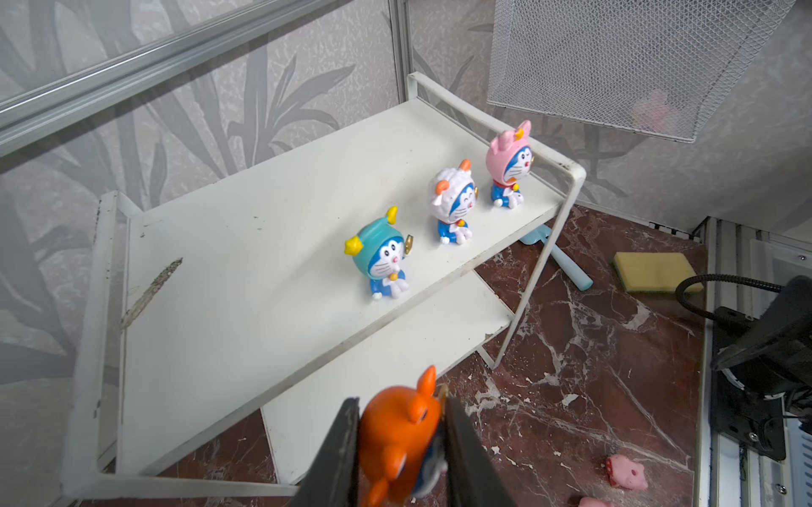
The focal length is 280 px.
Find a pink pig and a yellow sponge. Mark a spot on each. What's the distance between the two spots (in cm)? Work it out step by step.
Pink pig: pixel (627, 476), depth ≈ 34.8 cm
Yellow sponge: pixel (649, 271), depth ≈ 51.1 cm
Offset across the image ≈ 28.0 cm
Depth offset = 51.1 − 34.8 = 16.3 cm
Distance = √(offset across the image² + depth offset²) = √(28.0² + 16.3²) = 32.4 cm
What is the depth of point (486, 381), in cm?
45.2
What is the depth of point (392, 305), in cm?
16.7
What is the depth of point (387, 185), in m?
0.231
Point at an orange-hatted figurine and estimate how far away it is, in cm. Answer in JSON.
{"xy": [401, 455], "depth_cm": 7.2}
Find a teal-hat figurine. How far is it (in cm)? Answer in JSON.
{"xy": [379, 249], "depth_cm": 14.2}
